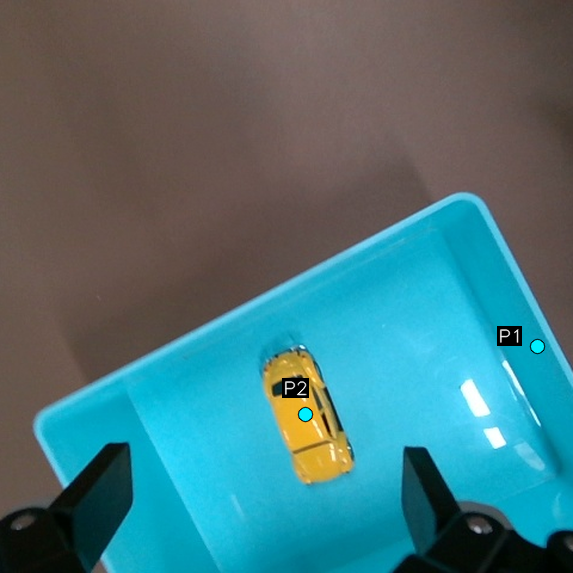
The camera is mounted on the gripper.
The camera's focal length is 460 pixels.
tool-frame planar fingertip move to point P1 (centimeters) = right by 15.4, up by 1.1
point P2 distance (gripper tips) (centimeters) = 18.8
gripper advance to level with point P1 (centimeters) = 11.3
